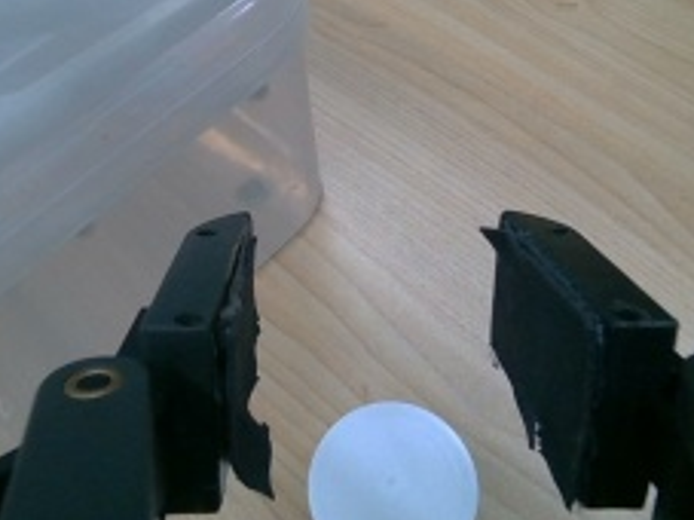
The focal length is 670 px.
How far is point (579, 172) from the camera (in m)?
0.259
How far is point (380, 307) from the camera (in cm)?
23.7
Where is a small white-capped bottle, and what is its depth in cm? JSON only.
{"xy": [392, 490], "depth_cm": 15.4}
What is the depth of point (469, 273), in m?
0.240
